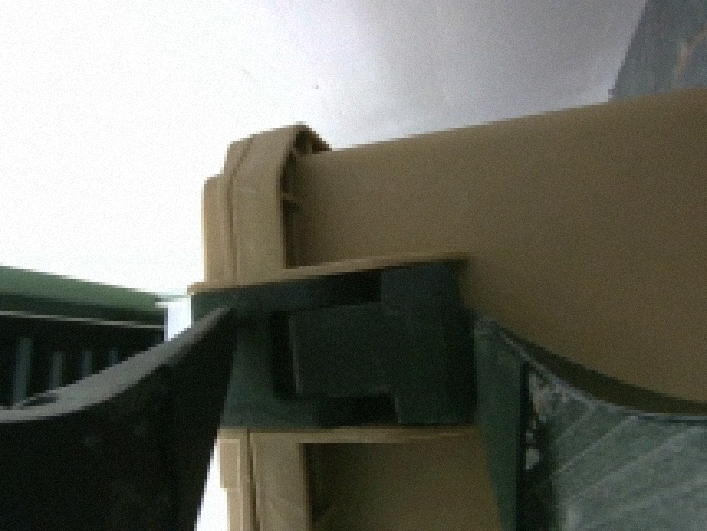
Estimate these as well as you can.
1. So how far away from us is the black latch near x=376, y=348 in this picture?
Seen from the camera, the black latch near x=376, y=348 lies at a depth of 135 mm.
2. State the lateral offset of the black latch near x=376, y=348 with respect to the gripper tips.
The left-right offset of the black latch near x=376, y=348 with respect to the end effector is 10 mm right.
